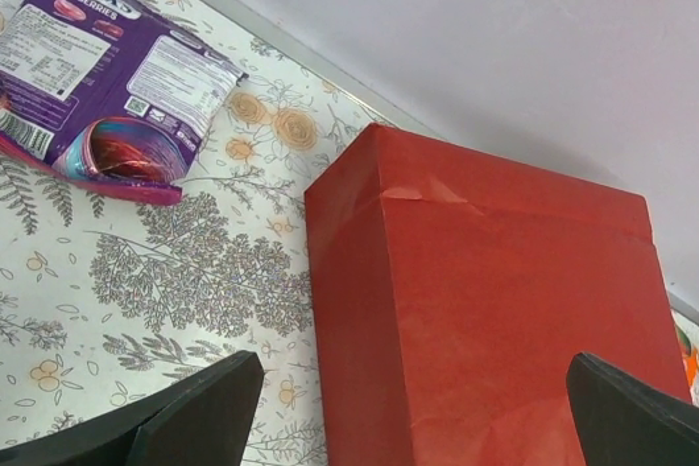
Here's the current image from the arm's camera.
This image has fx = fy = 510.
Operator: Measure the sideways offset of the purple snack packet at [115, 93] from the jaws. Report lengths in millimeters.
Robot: From here, 194 mm to the left.
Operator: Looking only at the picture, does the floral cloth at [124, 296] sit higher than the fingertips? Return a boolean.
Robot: True.
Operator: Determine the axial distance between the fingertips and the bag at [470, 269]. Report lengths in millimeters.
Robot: Around 149 mm to go.
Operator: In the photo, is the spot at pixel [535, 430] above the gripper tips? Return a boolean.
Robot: False.
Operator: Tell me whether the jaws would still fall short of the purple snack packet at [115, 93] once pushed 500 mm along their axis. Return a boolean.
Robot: false
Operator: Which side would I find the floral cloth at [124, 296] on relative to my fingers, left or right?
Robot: From what I can see, left.
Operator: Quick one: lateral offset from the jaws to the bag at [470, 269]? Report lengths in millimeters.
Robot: Roughly 34 mm to the right.
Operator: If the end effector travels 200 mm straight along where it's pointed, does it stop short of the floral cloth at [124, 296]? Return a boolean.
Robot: false
